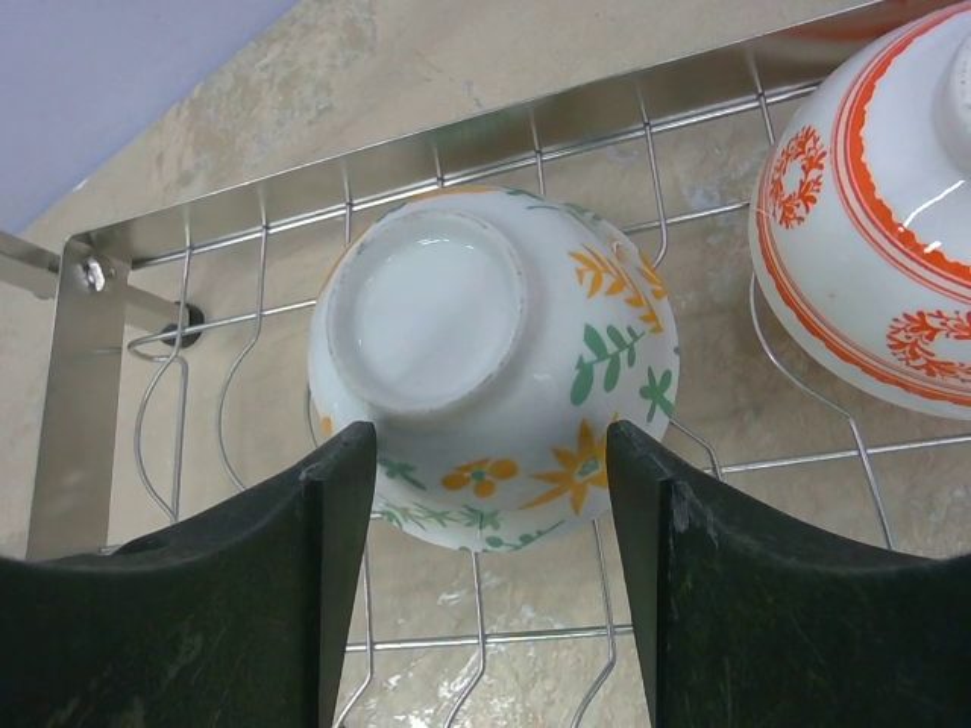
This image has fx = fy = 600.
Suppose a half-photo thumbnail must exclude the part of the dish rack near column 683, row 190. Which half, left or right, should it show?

left

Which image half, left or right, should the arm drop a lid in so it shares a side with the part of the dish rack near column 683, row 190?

right

